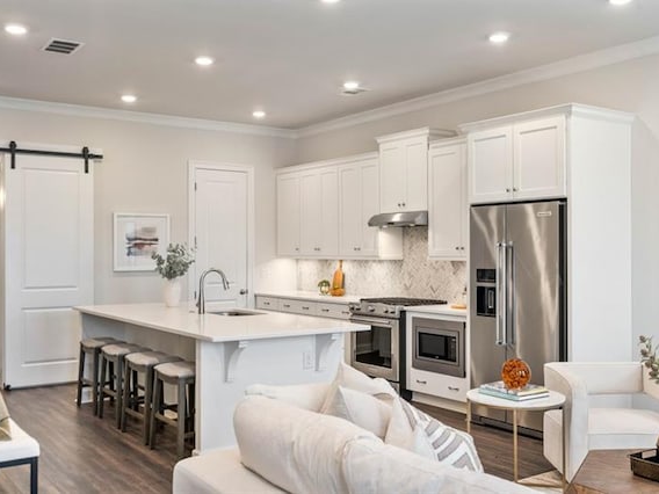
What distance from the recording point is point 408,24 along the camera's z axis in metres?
4.55

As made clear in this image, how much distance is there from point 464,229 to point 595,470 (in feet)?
10.6

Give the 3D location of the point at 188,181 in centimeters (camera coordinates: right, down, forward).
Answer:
(-164, -76, 796)

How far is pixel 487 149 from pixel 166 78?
2888 mm

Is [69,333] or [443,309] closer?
[443,309]

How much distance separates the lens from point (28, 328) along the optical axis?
274 inches

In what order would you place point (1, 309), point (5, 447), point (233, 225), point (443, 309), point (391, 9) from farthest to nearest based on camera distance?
point (233, 225)
point (1, 309)
point (443, 309)
point (391, 9)
point (5, 447)

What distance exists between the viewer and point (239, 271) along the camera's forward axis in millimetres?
8326

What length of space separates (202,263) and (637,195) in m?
4.89

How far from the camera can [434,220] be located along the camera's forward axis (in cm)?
616

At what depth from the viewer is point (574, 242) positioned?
185 inches

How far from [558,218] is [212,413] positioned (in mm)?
2696

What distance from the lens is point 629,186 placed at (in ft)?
16.4

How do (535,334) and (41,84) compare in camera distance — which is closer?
(535,334)

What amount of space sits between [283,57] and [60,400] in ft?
12.2

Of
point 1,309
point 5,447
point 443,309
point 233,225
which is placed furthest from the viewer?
point 233,225

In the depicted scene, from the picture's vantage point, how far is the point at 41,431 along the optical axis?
17.1 ft

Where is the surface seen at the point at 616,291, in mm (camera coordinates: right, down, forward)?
(2100, 327, 4924)

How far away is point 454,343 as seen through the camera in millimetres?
5652

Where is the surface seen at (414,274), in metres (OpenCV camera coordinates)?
(0.87, 0.28, 6.88)

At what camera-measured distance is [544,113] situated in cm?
483

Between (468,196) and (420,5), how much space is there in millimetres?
1794

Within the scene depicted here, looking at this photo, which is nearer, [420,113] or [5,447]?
[5,447]
